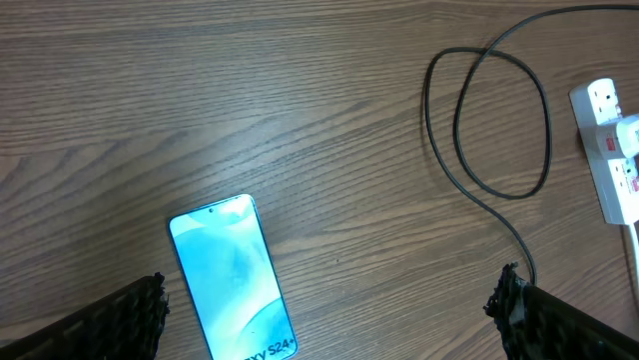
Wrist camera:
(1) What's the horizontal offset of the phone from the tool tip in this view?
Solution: Best guess: 8.3 cm left.
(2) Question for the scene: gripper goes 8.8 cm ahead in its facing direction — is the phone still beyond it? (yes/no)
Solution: Yes.
